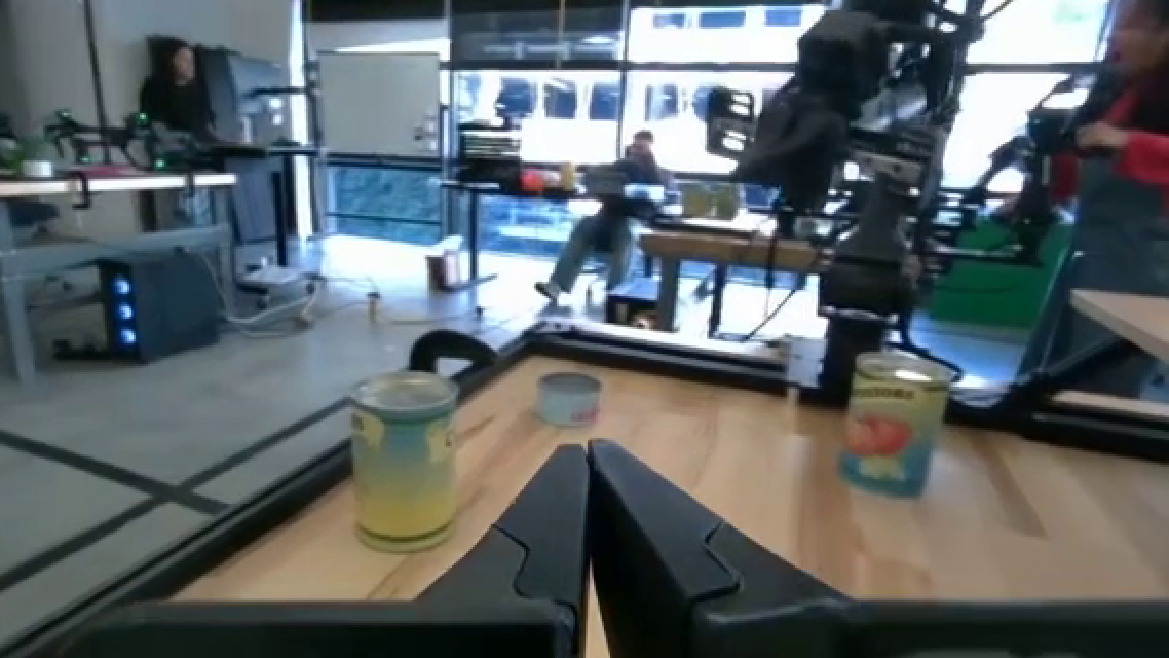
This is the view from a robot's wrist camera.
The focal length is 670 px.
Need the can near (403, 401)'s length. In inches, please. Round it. Around 5 in long.
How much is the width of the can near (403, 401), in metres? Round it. 0.06 m or so.
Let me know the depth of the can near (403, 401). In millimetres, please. That's 410 mm.
